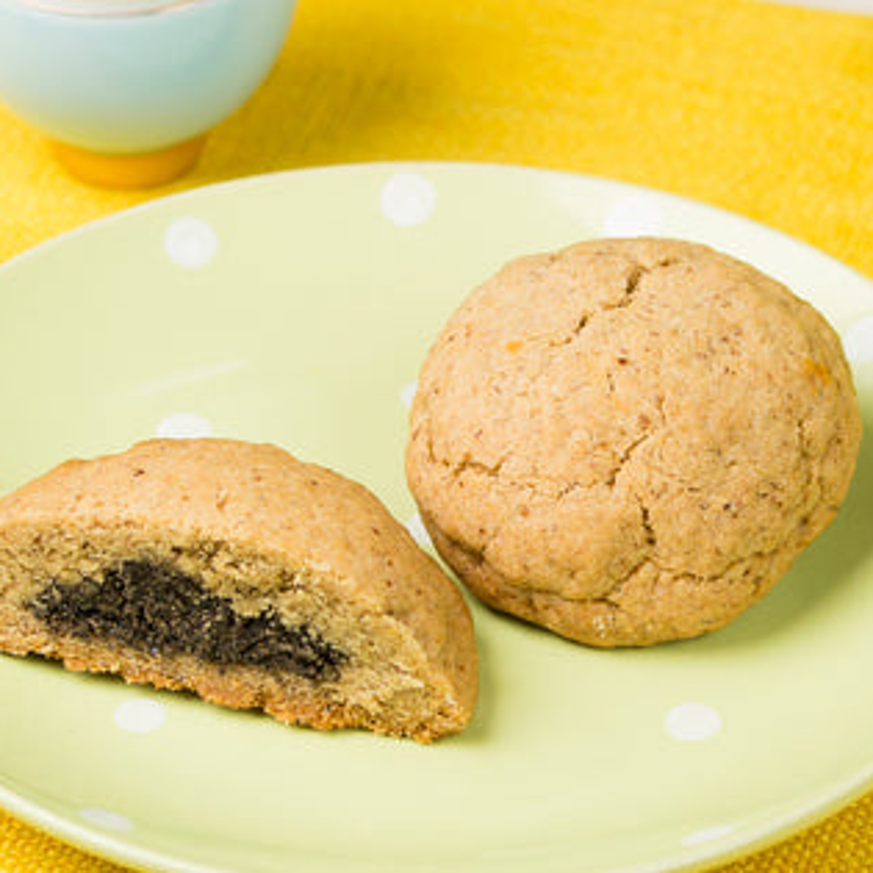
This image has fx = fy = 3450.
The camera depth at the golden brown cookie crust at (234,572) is 45.2 cm.
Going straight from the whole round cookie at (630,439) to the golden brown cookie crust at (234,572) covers 5.6 cm.
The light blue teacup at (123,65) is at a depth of 53.6 cm.
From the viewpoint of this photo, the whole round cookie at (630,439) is 46.3 cm away.
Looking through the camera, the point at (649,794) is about 45.0 cm away.
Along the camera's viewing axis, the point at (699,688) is 46.7 cm out.
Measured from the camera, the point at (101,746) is 45.2 cm away.
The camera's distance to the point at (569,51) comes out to 60.2 cm.
